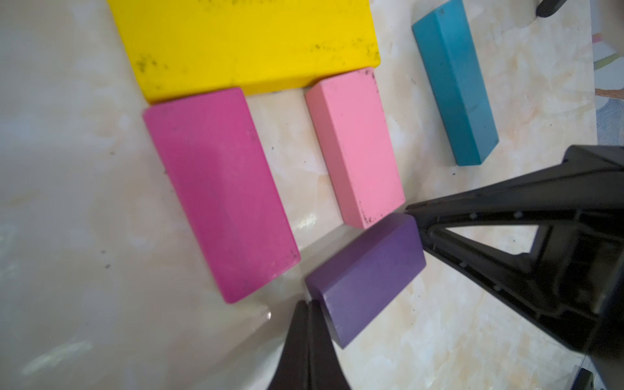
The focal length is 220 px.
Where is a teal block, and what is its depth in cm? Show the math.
Location: (454, 84)
Edge pixels: (432, 91), (482, 77)
Apparent size = √((482 − 432)² + (91 − 77)²) = 52 px
Physical size ≈ 3.1 cm
Distance = focal length × physical size / apparent size = 220 × 3.1 / 52 = 13.1 cm
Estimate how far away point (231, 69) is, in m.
0.07
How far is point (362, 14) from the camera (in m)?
0.09
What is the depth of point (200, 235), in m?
0.06
